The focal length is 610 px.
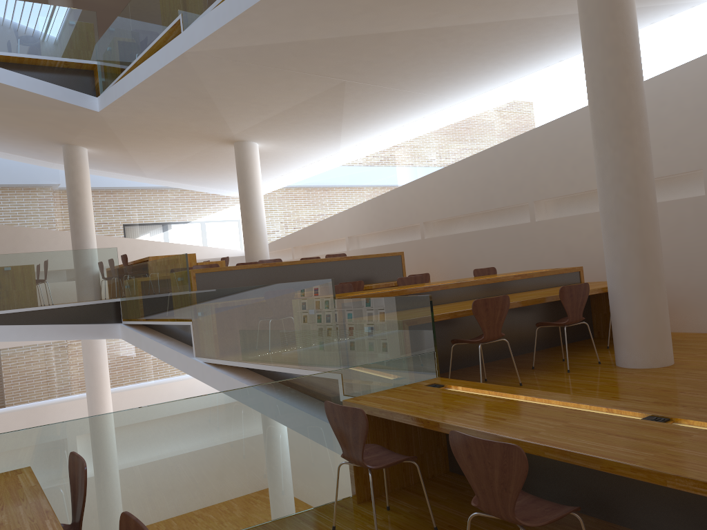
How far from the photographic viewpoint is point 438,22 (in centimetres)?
612

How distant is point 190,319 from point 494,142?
15.4 feet

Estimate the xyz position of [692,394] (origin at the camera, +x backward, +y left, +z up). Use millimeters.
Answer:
(-3832, -2119, -810)

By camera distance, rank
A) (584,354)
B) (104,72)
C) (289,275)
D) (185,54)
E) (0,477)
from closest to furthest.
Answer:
(0,477)
(584,354)
(185,54)
(289,275)
(104,72)

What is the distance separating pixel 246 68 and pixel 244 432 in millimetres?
5028

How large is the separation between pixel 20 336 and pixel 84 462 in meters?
6.89

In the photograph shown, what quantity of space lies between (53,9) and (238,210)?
7.00 metres

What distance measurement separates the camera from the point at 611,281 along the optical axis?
492 cm

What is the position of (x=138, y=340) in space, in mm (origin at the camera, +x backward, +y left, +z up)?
(-8544, 3001, -1055)

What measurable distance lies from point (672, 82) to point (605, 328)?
8.59 feet

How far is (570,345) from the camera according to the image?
6.28 m

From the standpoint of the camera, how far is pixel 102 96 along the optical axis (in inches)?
354

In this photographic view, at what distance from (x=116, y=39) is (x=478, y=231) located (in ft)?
18.7

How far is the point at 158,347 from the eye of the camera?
7952 millimetres

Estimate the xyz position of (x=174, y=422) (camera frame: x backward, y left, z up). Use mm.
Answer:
(-3213, 940, -828)

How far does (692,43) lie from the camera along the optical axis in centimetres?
618

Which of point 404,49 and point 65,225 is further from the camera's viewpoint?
point 65,225

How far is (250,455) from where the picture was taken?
3.40 metres

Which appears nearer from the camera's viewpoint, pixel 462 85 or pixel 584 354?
pixel 584 354

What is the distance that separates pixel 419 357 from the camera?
157 inches

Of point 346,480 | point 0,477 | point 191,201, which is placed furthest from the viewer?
point 191,201

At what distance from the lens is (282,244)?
13737mm

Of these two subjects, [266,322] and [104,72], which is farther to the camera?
[104,72]
